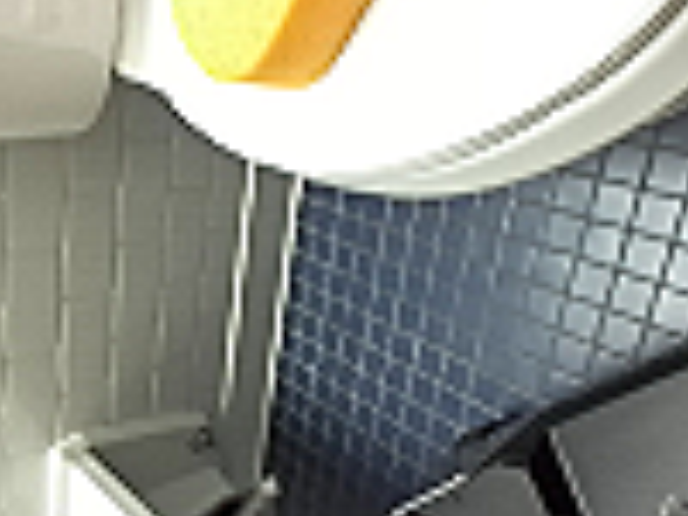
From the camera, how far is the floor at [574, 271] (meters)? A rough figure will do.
That's 0.77 meters.
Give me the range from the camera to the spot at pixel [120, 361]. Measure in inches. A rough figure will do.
About 39 inches.
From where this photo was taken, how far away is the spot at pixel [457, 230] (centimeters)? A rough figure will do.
The spot at pixel [457, 230] sits about 88 centimeters away.
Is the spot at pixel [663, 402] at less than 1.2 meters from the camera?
yep
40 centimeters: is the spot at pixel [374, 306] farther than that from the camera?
yep
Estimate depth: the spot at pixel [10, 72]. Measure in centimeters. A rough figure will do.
58 centimeters.
